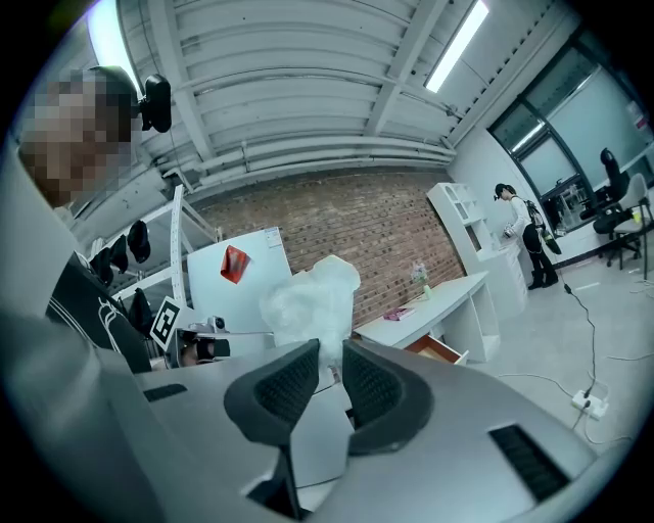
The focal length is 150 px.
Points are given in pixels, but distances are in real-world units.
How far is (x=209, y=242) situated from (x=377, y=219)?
1.765 meters

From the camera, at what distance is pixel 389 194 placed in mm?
1917

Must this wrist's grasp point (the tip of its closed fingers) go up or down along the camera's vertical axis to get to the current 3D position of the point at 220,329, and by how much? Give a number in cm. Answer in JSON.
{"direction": "down", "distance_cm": 5.3}

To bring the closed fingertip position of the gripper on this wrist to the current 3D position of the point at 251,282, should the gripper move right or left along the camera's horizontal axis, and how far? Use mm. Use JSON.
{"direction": "left", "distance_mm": 367}

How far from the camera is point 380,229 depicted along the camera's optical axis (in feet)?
5.607

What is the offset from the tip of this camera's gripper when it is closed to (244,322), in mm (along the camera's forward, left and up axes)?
(536, 386, -239)

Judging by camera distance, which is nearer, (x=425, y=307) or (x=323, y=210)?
(x=425, y=307)

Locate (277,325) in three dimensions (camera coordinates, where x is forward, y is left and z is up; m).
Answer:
(0.118, 0.042, -0.054)

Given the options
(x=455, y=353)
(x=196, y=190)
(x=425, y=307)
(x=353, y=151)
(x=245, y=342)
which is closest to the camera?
(x=245, y=342)

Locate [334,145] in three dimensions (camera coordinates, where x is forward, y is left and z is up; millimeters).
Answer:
(1569, -76, 1362)

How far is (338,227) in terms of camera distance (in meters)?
1.616

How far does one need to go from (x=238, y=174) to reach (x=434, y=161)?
320.3 cm

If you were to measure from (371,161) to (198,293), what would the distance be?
237.5 centimetres

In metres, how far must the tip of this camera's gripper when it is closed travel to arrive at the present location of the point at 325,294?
0.029

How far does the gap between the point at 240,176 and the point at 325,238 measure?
3.702 feet

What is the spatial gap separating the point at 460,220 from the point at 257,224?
2.475m

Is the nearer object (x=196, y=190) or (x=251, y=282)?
(x=251, y=282)

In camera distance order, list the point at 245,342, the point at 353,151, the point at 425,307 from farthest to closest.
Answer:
the point at 353,151 → the point at 425,307 → the point at 245,342

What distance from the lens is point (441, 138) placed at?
6.910 ft

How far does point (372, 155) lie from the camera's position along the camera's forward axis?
6.098 feet

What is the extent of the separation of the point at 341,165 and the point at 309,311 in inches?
87.80

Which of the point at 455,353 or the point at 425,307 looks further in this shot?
the point at 425,307

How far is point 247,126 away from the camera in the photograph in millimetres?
1238

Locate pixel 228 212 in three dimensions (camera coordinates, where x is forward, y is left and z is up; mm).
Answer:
(1449, 1079, 513)

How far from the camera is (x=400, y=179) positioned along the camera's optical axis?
2.075m

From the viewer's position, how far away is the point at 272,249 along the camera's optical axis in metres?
0.772

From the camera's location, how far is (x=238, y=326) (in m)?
0.630
